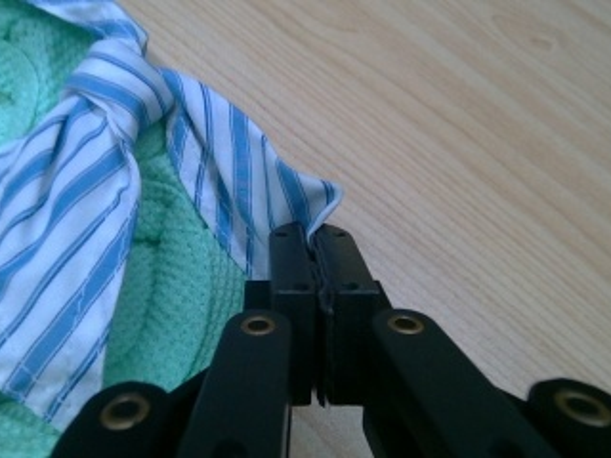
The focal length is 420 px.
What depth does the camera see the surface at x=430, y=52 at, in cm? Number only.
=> 17.2
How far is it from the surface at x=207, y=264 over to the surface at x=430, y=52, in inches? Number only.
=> 5.2
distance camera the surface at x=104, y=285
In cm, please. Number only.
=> 7.9
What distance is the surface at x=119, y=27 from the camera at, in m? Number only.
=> 0.119
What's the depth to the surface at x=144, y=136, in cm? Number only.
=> 10.7
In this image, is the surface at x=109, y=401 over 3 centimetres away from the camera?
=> Yes
